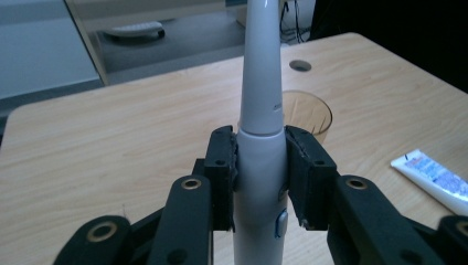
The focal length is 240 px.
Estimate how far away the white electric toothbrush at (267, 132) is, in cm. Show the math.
Real span ≈ 1.8 cm
Edges: (237, 132), (284, 132)
Span in pixels = 284 - 237 = 47 px
Depth = focal length * real span / span in pixels = 240 * 1.8 / 47 = 9.2 cm
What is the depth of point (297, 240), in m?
0.27
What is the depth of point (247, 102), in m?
0.09
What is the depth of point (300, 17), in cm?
179.8
